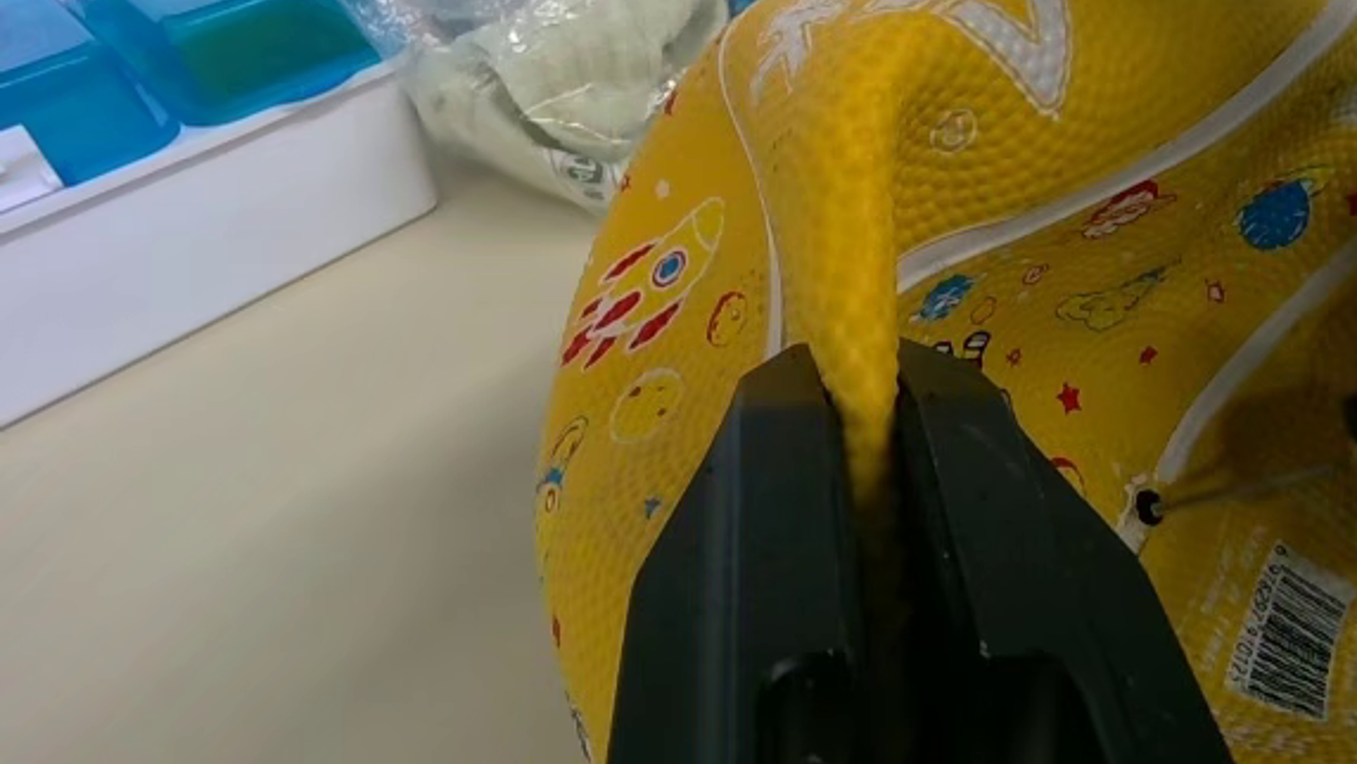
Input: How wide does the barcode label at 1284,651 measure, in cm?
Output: 1.6 cm
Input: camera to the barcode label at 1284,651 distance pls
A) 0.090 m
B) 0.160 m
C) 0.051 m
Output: B) 0.160 m
